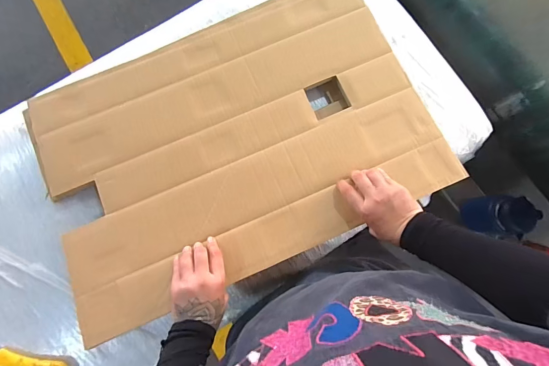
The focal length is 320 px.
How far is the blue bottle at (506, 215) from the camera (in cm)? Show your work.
Edge pixels: (459, 212), (543, 216)
True size ≈ 29.0 cm
Size in pixels = √((543 - 459)² + (216 - 212)²) = 84 px
Depth = focal length × true size / size in pixels = 320 × 29.0 / 84 = 110.5 cm
